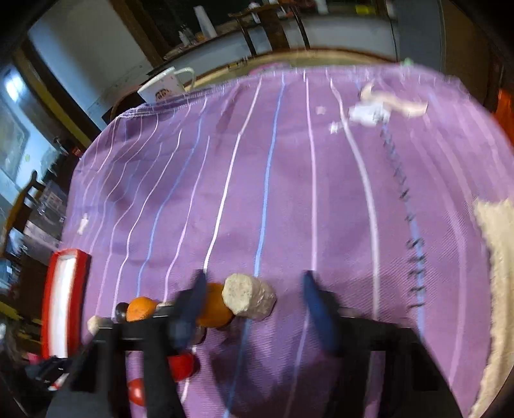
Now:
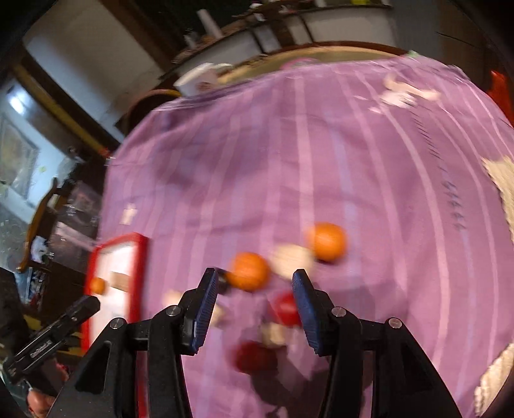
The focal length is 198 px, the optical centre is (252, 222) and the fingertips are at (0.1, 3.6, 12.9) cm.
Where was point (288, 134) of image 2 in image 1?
[220, 156]
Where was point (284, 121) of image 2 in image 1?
[222, 139]
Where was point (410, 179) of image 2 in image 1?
[356, 232]
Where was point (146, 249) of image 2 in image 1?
[85, 266]
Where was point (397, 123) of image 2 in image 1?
[356, 145]
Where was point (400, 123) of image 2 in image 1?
[360, 146]
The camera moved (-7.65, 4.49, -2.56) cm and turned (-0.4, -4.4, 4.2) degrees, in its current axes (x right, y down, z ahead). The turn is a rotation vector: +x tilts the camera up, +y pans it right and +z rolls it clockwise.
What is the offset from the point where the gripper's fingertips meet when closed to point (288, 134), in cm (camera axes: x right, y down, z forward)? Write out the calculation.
In image 1: (220, 156)
Lens distortion: too large to triangulate
Estimated depth ~ 24.9 cm
Right of the camera ~ 4.9 cm
Down from the camera ~ -12.0 cm
From the fingertips = (right, down, depth) - fingertips = (4.9, -12.0, 24.9) - (0.1, 3.6, 12.9) = (4.8, -15.6, 12.0) cm
Between the fingers? no
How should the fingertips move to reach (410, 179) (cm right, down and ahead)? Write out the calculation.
In image 1: (356, 232)
Lens distortion: too large to triangulate
Estimated depth ~ 15.4 cm
Right of the camera ~ 16.3 cm
Down from the camera ~ -4.4 cm
From the fingertips = (right, down, depth) - fingertips = (16.3, -4.4, 15.4) - (0.1, 3.6, 12.9) = (16.2, -8.0, 2.5) cm
Between the fingers? no
